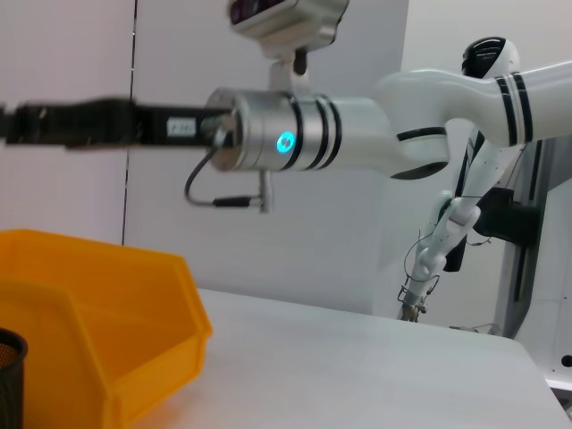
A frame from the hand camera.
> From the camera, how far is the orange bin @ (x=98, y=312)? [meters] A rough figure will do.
about 0.50 m
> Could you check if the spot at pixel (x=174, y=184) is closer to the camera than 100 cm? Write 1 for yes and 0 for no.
1
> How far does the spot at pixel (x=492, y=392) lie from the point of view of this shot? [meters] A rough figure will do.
about 0.55 m
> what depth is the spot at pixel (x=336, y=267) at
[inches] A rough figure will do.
about 31 in
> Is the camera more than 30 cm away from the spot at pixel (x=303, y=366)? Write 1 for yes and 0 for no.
1
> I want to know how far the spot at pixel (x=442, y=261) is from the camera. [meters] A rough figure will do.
about 1.88 m
